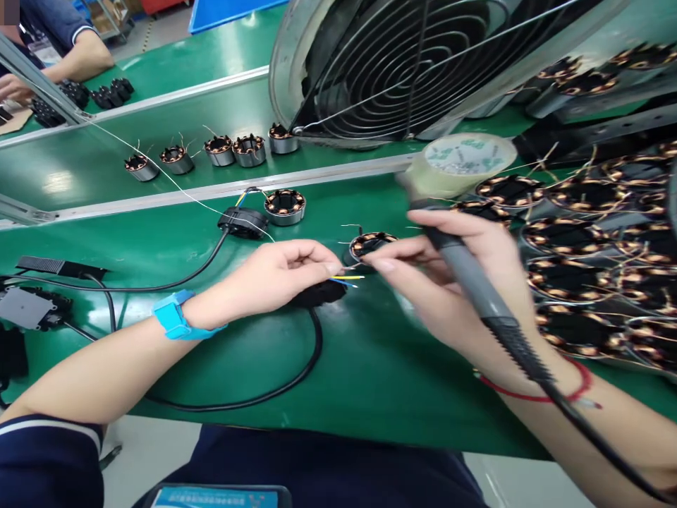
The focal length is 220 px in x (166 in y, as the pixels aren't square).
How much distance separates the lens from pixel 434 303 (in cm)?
18.6

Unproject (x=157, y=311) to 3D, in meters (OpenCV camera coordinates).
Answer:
(-0.135, 0.064, 0.136)

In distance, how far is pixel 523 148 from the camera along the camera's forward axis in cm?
40.5

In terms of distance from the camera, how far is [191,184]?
362mm

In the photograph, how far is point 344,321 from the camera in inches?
11.09

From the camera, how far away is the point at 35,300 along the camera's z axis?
0.530 ft

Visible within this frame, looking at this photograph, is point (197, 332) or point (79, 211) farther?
point (79, 211)

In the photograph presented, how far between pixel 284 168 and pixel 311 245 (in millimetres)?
317

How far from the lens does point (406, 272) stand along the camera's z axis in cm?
19.3

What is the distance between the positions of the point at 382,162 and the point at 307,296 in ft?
1.012

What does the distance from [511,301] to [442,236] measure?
5.8 centimetres

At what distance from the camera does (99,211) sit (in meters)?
0.277

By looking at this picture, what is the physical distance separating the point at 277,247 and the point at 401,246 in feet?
0.306

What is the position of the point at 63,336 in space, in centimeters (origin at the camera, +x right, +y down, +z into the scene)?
(-39.7, 17.8, 19.6)

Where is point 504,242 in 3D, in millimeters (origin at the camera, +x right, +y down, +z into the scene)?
(85, -10, 187)

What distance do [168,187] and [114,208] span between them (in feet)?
0.401

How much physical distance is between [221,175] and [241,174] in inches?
1.59

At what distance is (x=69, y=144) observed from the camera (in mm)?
353

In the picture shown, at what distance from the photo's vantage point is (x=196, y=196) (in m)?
0.302
